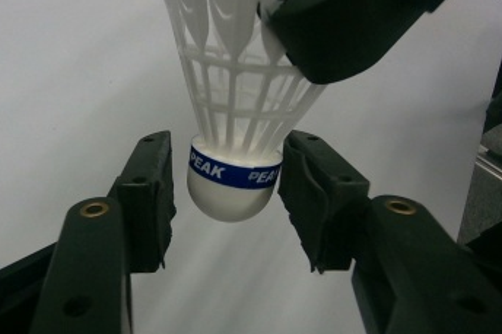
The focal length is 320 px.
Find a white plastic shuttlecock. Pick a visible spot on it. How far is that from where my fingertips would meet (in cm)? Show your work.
Where the fingertips would meet: pixel (219, 155), depth: about 10.8 cm
White plastic shuttlecock: pixel (254, 95), depth: about 6.9 cm
Forward = object depth - fingertip depth = 6.9 - 10.8 = -3.9 cm
Right of the fingertips: about 0.6 cm
Down from the fingertips: about -1.1 cm
Total distance = sqrt(forward^2 + right^2 + down^2) = sqrt((-3.9)^2 + 0.6^2 + (-1.1)^2) = 4.1 cm
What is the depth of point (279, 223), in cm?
17.8
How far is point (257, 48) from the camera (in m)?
0.063
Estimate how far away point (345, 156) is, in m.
0.208
